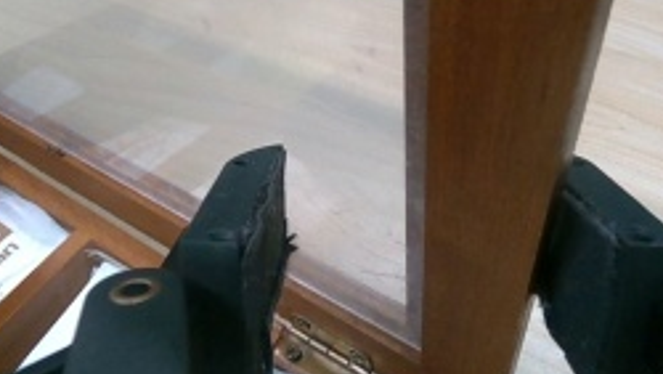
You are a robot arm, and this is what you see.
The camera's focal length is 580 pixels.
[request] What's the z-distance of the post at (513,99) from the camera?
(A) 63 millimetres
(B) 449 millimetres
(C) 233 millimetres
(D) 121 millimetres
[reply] A
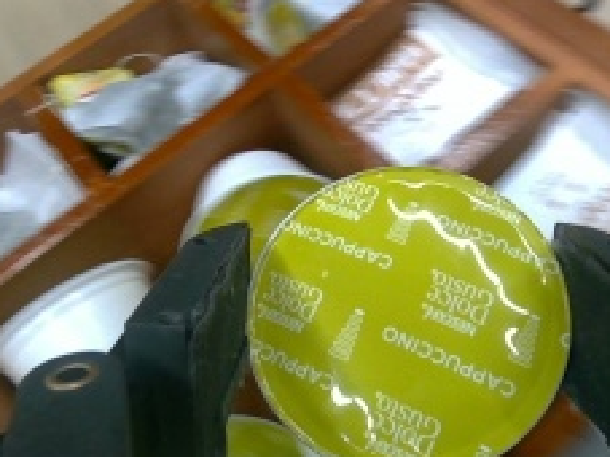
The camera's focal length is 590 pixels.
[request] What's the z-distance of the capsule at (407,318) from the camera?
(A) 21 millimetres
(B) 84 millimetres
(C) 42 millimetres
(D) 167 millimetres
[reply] B
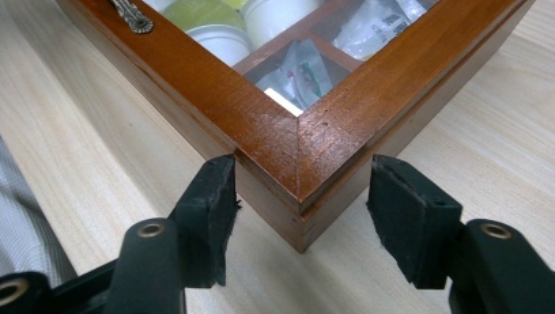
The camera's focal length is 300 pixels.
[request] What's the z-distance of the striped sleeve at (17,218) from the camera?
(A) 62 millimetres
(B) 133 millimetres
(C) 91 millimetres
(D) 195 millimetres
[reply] D
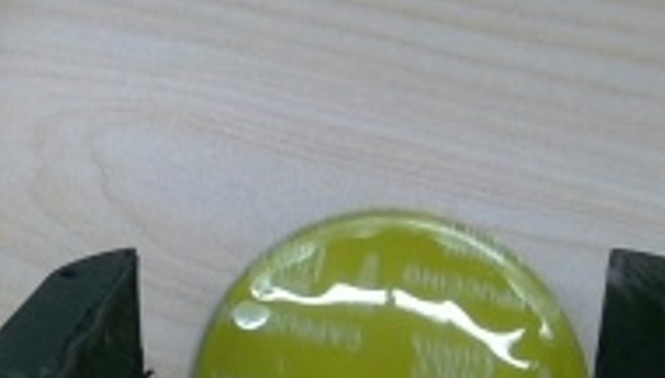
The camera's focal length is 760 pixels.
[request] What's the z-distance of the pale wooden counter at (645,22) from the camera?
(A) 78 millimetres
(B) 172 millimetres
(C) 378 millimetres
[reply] B
